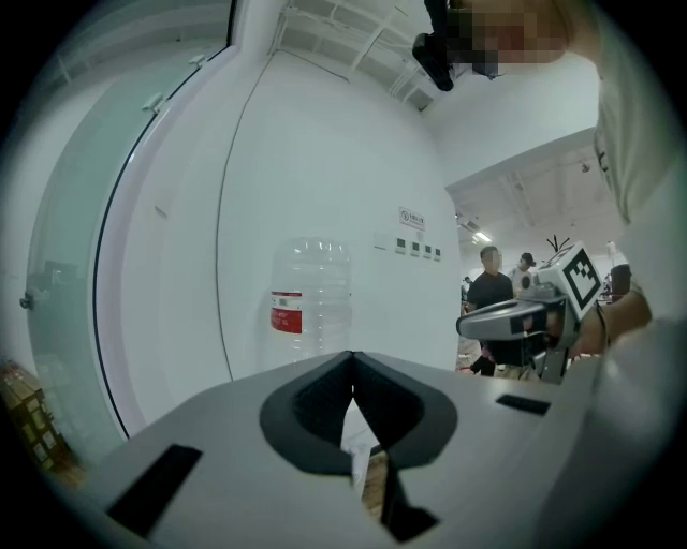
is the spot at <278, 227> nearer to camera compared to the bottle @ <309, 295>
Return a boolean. False
